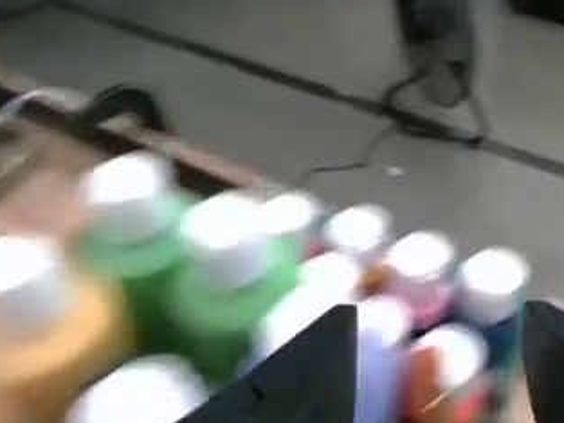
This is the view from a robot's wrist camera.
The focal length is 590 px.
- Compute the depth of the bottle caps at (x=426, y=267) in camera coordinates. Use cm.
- Close to 26.5 cm.
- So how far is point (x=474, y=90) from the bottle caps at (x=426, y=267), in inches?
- About 77.7 in, straight-line.
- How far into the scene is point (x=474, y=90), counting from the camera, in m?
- Point (x=474, y=90) sits about 2.070 m away.
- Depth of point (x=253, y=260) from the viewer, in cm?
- Maybe 20.8 cm.
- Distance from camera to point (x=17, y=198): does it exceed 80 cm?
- No
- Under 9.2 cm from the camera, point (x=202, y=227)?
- No
